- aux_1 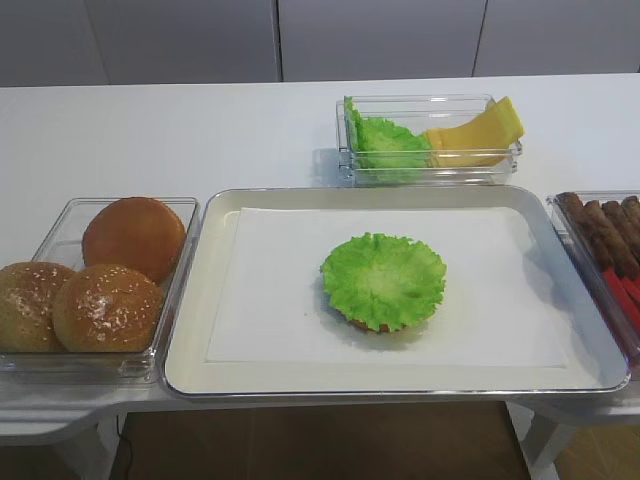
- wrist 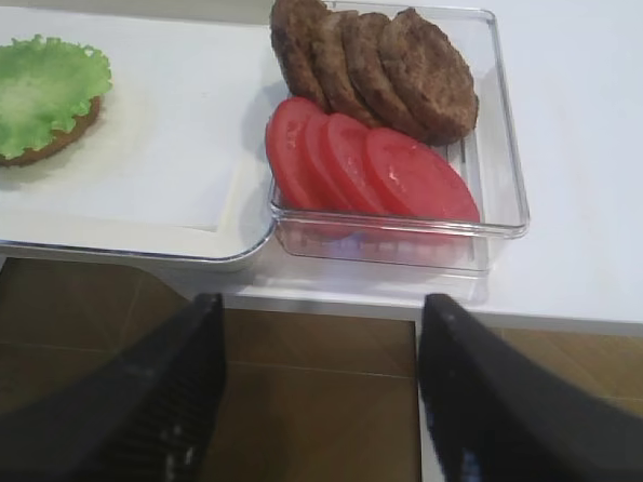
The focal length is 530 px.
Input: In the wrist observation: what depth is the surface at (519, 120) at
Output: 372 millimeters.
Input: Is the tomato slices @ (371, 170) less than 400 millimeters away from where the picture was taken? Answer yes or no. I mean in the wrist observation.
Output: Yes.
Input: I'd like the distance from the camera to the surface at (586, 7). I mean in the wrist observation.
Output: 452 millimeters.
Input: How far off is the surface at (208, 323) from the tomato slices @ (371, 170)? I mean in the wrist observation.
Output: 187 millimeters.
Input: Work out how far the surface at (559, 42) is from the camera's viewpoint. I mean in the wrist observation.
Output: 423 millimeters.
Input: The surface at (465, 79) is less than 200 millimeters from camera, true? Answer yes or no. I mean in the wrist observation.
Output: No.
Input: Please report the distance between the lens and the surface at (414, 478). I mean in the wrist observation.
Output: 1035 millimeters.
